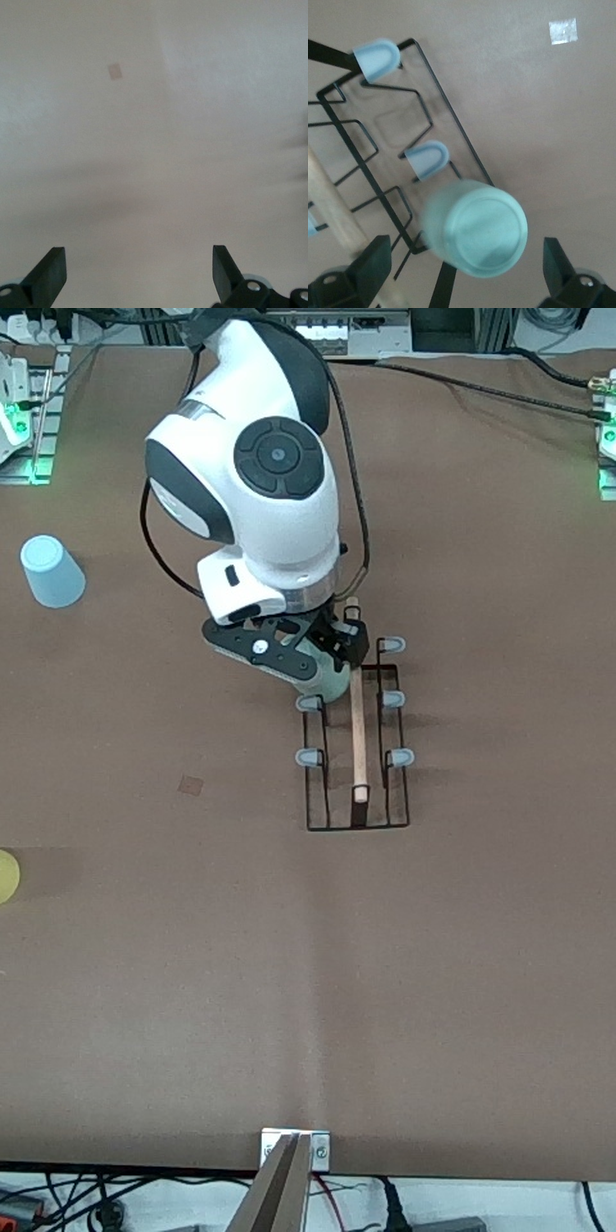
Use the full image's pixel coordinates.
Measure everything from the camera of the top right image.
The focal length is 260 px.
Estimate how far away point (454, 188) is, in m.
0.239
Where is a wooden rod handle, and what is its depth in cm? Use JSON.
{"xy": [314, 181], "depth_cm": 11.9}
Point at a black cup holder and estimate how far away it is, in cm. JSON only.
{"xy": [414, 130], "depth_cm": 30.9}
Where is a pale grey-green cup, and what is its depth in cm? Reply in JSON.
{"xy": [475, 230], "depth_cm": 17.3}
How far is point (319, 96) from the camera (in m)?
0.299
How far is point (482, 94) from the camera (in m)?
0.301
